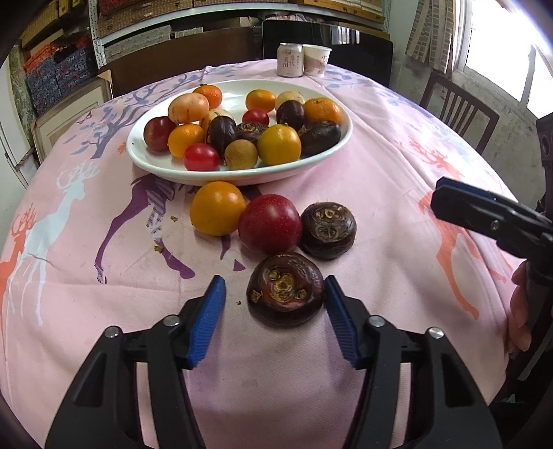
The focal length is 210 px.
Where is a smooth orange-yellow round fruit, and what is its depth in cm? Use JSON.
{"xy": [217, 208], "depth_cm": 12.8}
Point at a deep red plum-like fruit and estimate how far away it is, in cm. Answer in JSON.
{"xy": [270, 223], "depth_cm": 11.9}
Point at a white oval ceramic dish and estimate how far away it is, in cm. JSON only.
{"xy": [242, 174], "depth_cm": 13.7}
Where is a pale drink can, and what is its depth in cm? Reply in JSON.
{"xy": [290, 59], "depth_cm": 38.3}
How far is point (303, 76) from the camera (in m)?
0.427
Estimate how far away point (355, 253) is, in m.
0.141
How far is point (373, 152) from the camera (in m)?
0.221
